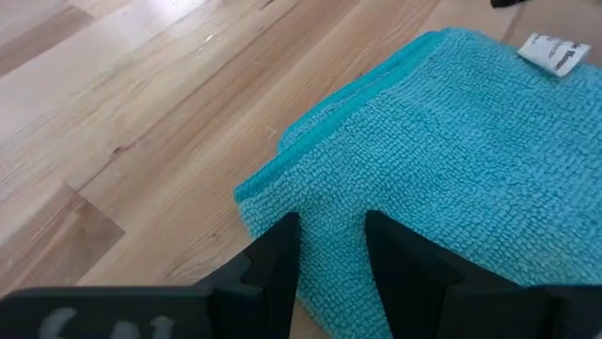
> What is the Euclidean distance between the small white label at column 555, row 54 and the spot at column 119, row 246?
Somewhere around 19.5 cm.
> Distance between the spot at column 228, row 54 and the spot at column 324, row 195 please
Approximately 10.7 cm.
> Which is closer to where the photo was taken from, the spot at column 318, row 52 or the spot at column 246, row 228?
Going with the spot at column 246, row 228.
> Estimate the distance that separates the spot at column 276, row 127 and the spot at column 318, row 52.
Straight line: 5.8 cm.
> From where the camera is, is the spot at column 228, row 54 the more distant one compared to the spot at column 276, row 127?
Yep.
